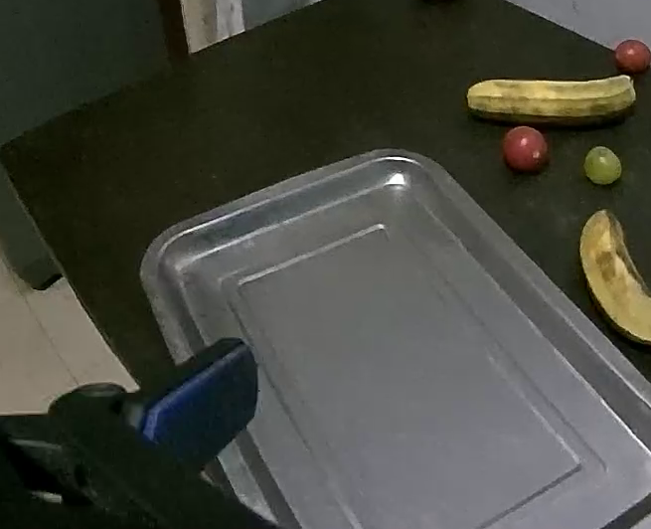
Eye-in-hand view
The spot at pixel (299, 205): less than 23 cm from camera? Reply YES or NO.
NO
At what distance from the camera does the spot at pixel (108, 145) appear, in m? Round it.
The spot at pixel (108, 145) sits about 0.55 m away.
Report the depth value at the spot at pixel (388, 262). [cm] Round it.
Its depth is about 45 cm.
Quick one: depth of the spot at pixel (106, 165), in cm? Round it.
Somewhere near 53 cm.
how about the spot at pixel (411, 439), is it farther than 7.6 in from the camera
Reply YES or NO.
YES
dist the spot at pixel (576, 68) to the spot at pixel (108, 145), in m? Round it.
Roughly 0.39 m.
